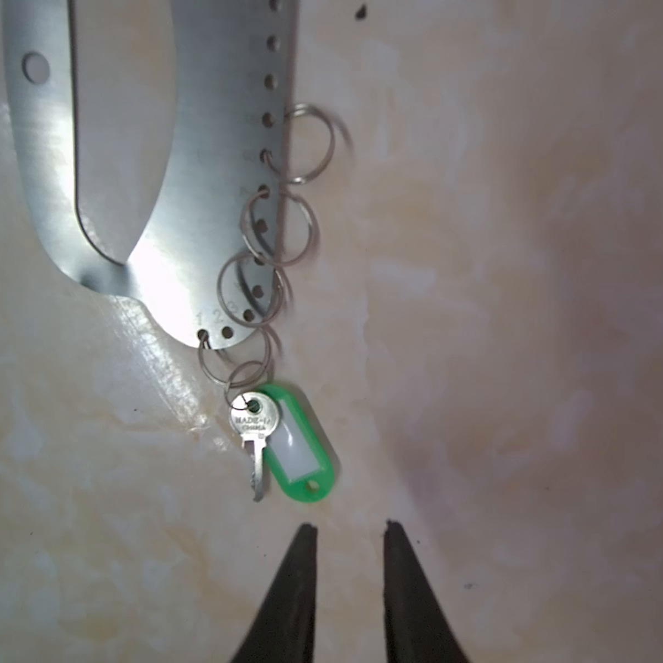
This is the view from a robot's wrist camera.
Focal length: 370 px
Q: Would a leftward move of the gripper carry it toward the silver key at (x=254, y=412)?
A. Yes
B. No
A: A
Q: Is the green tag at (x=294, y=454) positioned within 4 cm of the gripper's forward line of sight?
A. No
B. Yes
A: B
